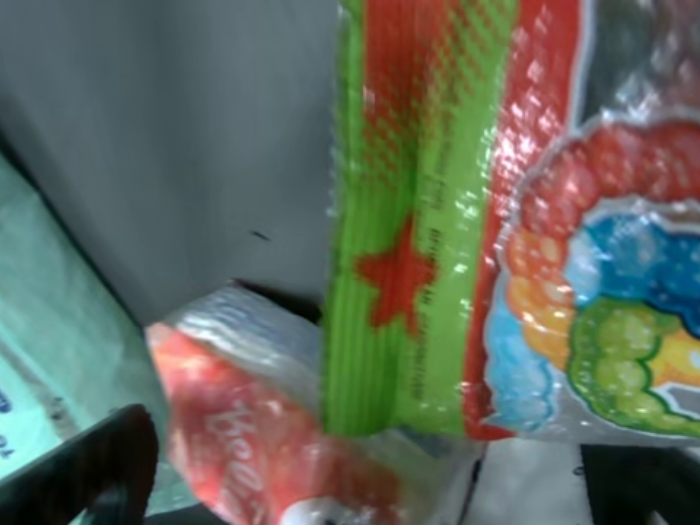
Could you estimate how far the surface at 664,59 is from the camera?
1.8 inches
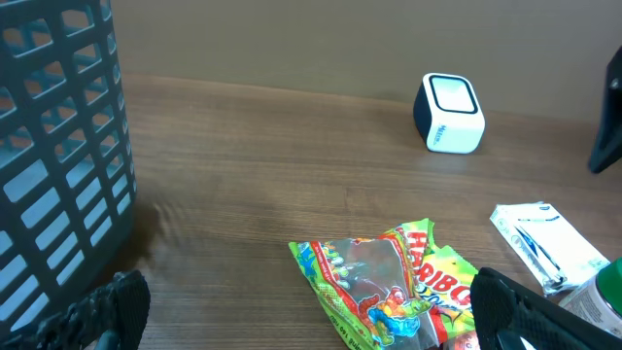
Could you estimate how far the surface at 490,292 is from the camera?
3.3 inches
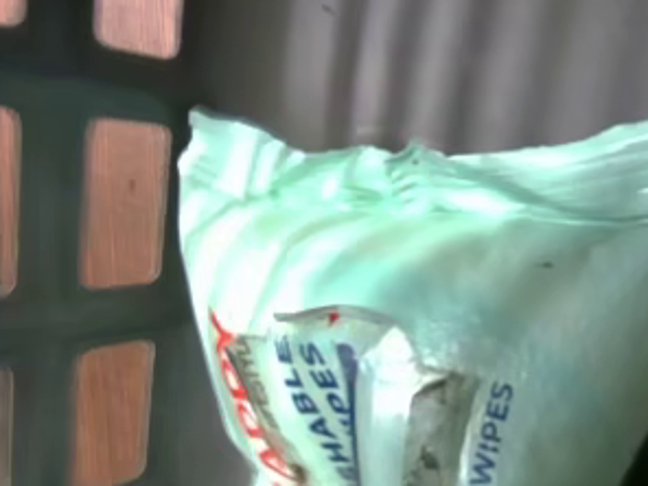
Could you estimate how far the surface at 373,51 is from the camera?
4.4 inches
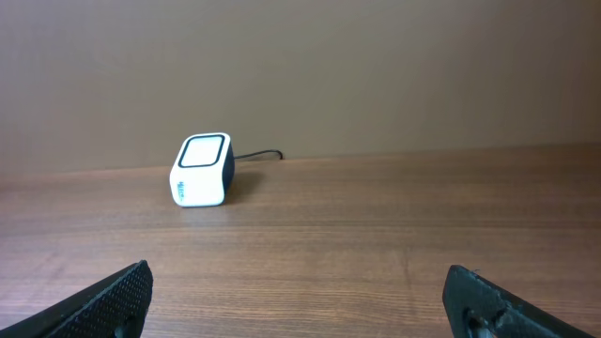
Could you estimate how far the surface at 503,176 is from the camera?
19.3 inches
